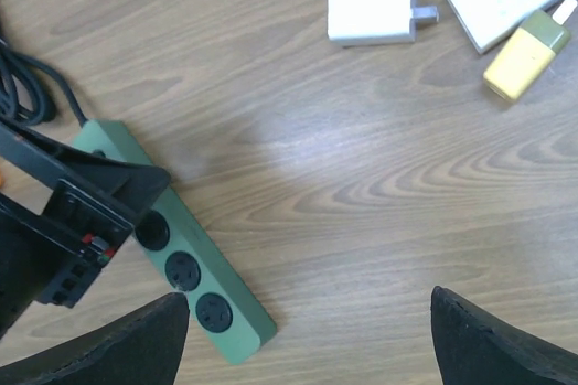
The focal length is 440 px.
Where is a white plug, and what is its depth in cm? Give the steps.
Location: (373, 10)
Edges: (329, 11), (437, 11)
Apparent span = 437 - 329 = 108 px
Real span ≈ 7.1 cm
Distance from the camera = focal length · real span / apparent span = 440 · 7.1 / 108 = 28.9 cm
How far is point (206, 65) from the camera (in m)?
0.360
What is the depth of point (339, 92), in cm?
32.9
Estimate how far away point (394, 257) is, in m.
0.341
